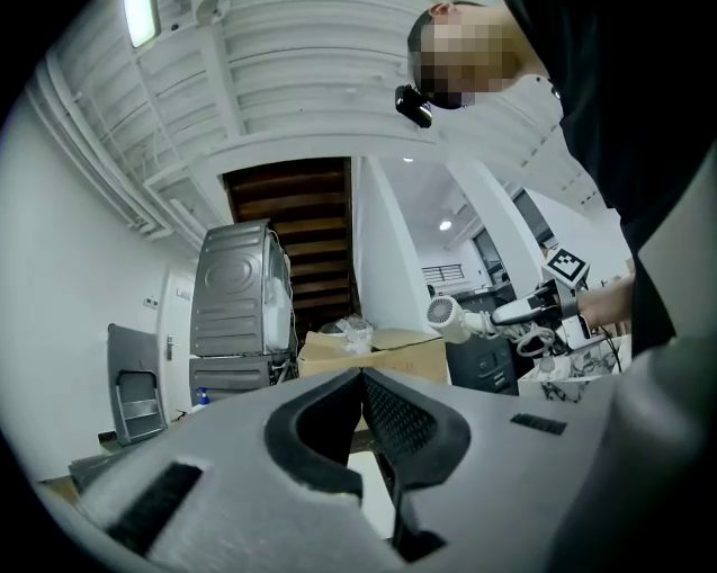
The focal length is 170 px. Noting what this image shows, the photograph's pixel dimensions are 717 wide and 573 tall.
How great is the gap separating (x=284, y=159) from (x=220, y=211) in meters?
1.010

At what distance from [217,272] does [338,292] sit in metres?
1.779

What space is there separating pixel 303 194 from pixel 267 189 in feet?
1.271

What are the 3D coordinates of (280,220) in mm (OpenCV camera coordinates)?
(-898, -767, 1786)

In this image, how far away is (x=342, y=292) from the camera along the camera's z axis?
2.565 metres

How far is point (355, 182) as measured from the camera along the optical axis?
165.8 centimetres

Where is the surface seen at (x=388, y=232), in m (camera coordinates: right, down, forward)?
(0.215, -0.384, 1.159)

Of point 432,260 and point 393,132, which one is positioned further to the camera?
point 432,260

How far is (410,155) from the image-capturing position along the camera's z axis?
1.361 meters

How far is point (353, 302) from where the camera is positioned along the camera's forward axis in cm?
267.6

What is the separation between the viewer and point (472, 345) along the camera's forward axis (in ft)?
3.036

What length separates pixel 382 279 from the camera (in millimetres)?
1447

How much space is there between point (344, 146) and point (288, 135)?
47.9 cm

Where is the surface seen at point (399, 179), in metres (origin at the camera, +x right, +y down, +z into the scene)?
(0.618, -1.644, 2.305)

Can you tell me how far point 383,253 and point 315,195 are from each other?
1.053 meters

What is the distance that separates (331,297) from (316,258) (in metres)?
0.674

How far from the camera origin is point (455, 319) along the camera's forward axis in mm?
291

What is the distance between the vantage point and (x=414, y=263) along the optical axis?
3.225 feet

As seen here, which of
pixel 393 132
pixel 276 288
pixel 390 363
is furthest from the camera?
pixel 393 132

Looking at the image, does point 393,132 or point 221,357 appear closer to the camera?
point 221,357

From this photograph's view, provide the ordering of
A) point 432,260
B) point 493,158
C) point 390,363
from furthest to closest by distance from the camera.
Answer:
point 432,260
point 493,158
point 390,363

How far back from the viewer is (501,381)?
82.6cm
